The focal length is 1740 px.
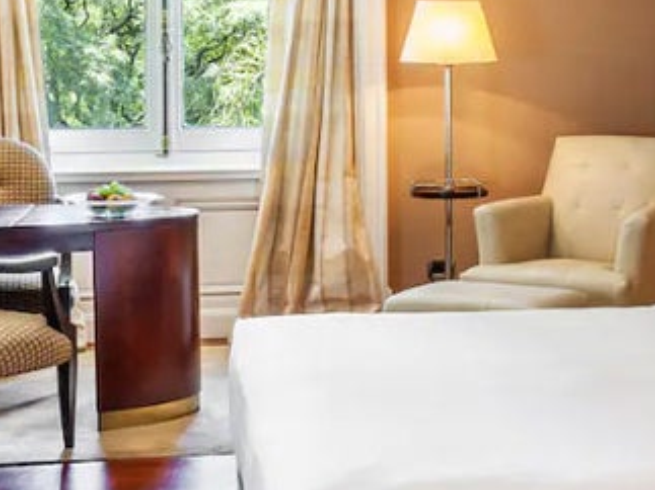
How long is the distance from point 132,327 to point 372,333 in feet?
6.16

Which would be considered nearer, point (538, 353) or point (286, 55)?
point (538, 353)

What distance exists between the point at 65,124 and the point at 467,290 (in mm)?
2250

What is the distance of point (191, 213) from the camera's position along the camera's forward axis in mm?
5998

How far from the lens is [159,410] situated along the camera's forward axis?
5901mm

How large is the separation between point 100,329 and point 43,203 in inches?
32.4

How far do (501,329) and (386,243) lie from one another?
135 inches

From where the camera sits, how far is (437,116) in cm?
759

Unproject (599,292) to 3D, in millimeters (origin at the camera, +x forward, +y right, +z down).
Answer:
(6203, 974, 170)

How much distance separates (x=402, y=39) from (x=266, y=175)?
834mm

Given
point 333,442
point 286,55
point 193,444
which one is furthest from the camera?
point 286,55

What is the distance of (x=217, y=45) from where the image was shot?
25.3 ft

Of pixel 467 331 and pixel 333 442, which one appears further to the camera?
pixel 467 331

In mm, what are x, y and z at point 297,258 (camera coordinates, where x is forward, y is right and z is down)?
(7495, -125, 57)

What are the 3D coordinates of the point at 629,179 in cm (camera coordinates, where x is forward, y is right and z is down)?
(683, 119, -26)

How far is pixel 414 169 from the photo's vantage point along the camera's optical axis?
7621 mm

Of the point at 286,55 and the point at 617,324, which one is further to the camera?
the point at 286,55

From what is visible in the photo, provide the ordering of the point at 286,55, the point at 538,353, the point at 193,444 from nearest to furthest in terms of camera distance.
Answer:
the point at 538,353 < the point at 193,444 < the point at 286,55

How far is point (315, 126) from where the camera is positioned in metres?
7.48

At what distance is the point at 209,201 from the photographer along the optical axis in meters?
7.65

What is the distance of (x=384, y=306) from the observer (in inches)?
256

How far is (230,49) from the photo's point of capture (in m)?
7.71

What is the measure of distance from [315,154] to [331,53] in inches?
17.0
